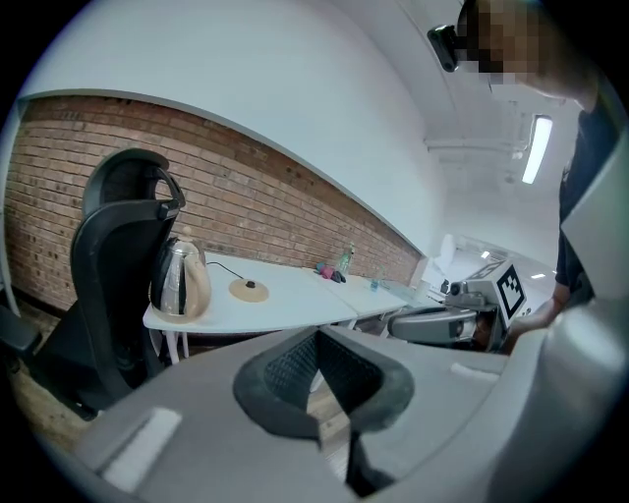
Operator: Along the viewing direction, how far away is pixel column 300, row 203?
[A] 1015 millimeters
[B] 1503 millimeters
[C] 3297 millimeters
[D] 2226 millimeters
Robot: [A]
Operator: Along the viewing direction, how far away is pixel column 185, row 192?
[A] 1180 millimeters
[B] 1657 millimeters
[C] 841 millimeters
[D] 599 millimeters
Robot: [D]
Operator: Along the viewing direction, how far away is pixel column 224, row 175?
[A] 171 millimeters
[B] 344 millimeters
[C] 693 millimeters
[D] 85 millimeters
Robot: [C]
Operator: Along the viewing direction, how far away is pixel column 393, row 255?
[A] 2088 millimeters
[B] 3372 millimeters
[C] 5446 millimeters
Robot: [A]
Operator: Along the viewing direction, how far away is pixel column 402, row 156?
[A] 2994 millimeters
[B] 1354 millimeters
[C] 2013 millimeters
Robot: [B]
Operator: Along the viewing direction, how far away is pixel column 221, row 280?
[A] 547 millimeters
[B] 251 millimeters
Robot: [A]
